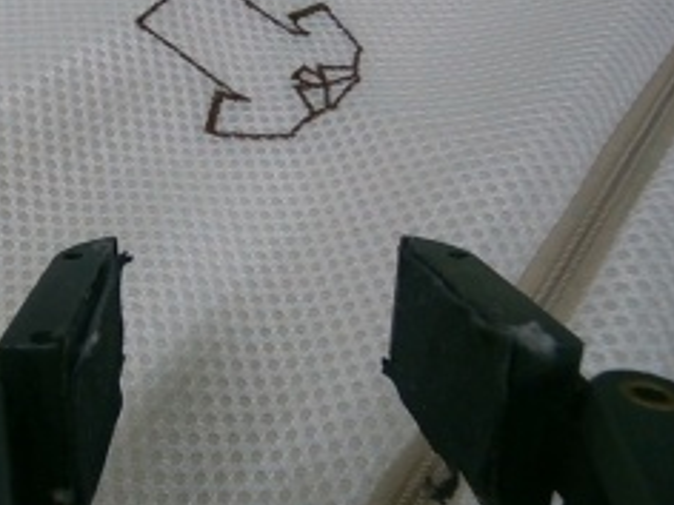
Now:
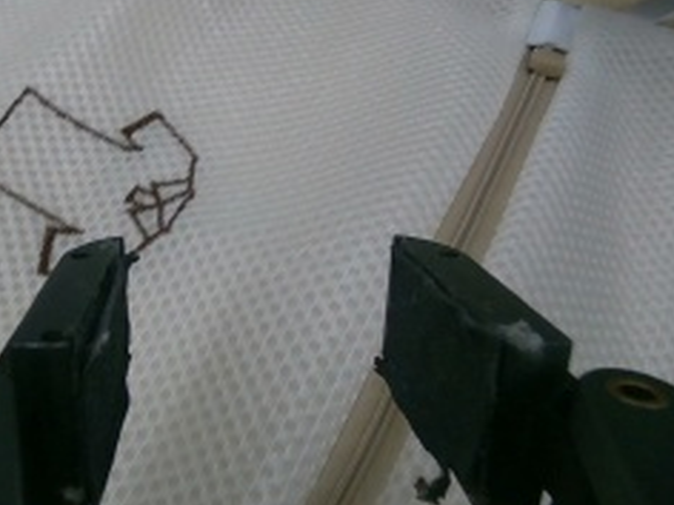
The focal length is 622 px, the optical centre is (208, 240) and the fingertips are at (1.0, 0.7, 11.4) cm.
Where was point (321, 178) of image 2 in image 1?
[485, 79]
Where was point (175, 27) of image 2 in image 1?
out of view
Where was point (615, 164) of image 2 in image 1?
out of view
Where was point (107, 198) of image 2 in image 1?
[274, 72]
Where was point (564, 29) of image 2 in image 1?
out of view
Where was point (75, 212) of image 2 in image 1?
[243, 81]
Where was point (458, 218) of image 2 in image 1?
[627, 136]
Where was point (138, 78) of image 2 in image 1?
out of view
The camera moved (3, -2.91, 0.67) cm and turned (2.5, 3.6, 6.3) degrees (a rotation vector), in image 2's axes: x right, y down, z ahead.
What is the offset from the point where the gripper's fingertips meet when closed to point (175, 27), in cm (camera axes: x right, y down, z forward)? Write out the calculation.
In image 1: out of view, so can't triangulate
Depth by eye ≈ 22.7 cm
Right of the camera = (x - centre x) * depth / focal length = (175 - 208) * 22.7 / 622 = -1.2 cm
Down from the camera = (y - centre y) * depth / focal length = (27 - 240) * 22.7 / 622 = -7.8 cm
From the fingertips = (right, down, depth) - fingertips = (-1.2, -7.8, 22.7) - (1.0, 0.7, 11.4) = (-2.2, -8.5, 11.3) cm
Between the fingers? no
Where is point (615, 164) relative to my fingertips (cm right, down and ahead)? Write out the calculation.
In image 1: out of view, so can't triangulate
Depth by eye ≈ 19.6 cm
Right of the camera = (x - centre x) * depth / focal length = (615 - 208) * 19.6 / 622 = 12.8 cm
Down from the camera = (y - centre y) * depth / focal length = (164 - 240) * 19.6 / 622 = -2.4 cm
From the fingertips = (right, down, depth) - fingertips = (12.8, -2.4, 19.6) - (1.0, 0.7, 11.4) = (11.8, -3.1, 8.2) cm
Between the fingers? no
